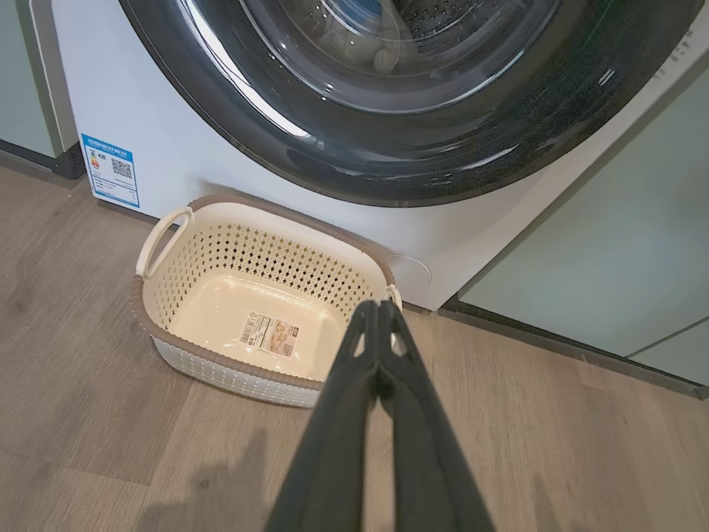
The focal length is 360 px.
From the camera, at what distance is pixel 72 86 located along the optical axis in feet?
1.387

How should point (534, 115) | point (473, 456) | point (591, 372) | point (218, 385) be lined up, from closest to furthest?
point (534, 115) → point (218, 385) → point (473, 456) → point (591, 372)

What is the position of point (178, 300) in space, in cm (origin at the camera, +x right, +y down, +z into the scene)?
(-24.9, 4.9, 52.6)

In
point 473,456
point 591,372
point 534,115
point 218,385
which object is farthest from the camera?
point 591,372

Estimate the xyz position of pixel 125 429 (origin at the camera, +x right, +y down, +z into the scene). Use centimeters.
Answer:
(-27.5, 19.7, 44.8)

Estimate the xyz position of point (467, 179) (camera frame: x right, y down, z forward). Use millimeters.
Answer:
(122, -94, 383)

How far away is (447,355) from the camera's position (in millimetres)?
659

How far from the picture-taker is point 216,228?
1.741 ft

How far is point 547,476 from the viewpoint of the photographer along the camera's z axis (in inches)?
23.25

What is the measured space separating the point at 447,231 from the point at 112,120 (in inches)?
17.84

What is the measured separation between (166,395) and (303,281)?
0.246 meters

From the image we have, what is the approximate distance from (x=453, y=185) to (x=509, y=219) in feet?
0.421

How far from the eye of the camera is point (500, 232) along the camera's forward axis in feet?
1.610

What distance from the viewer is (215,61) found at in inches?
13.59

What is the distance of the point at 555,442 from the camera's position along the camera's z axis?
634 millimetres

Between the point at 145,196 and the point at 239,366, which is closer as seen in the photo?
the point at 239,366

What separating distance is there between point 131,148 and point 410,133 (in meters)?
0.368

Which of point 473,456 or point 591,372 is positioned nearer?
point 473,456

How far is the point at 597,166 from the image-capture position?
15.22 inches

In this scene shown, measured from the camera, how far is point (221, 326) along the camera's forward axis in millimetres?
549

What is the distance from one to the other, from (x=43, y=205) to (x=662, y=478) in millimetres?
1237

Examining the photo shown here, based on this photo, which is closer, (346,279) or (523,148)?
(523,148)

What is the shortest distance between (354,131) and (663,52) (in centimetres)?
27.9
